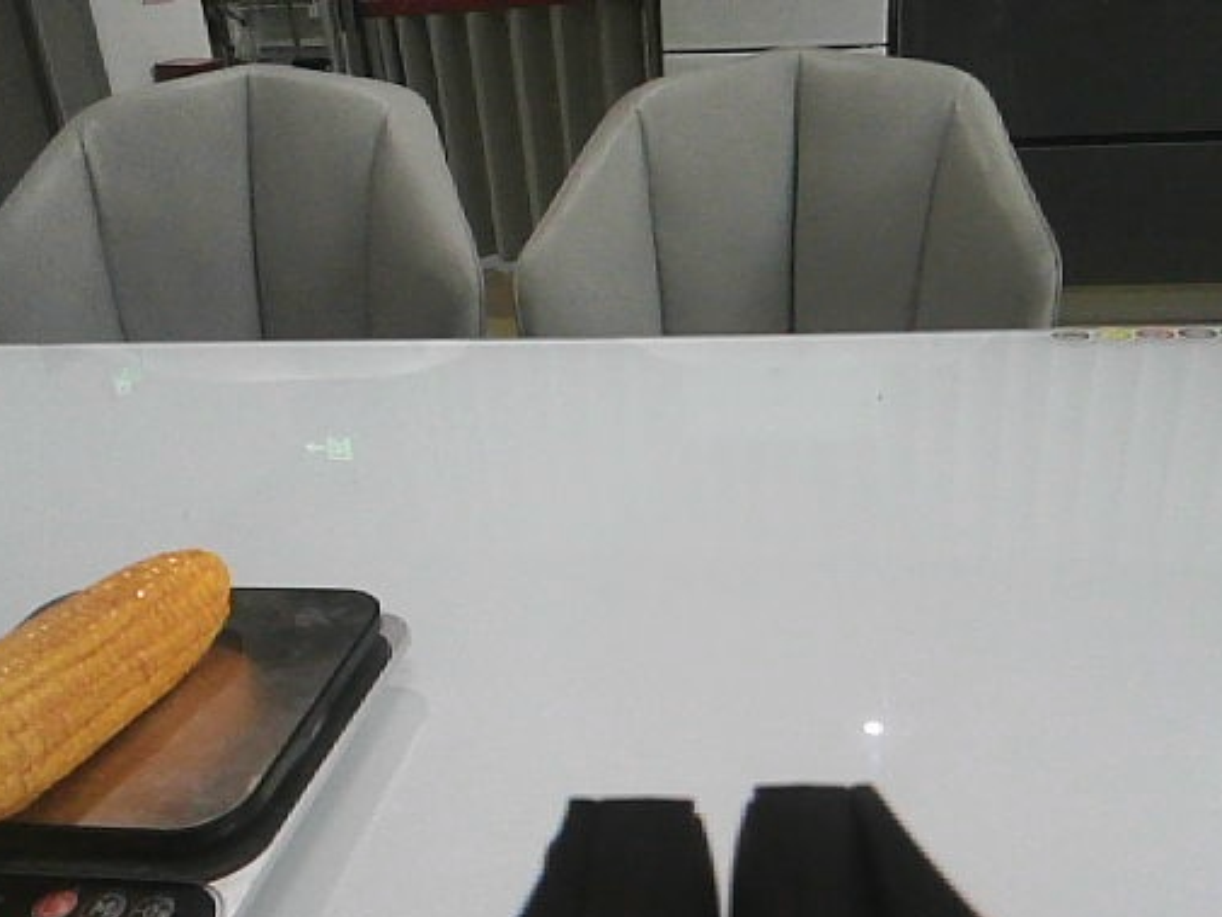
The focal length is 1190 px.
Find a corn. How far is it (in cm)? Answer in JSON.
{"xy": [32, 702], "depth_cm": 34.7}
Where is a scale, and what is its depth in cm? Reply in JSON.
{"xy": [81, 913], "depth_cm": 33.2}
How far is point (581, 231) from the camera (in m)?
1.078
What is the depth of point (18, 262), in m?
1.094
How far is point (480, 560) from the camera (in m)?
0.569
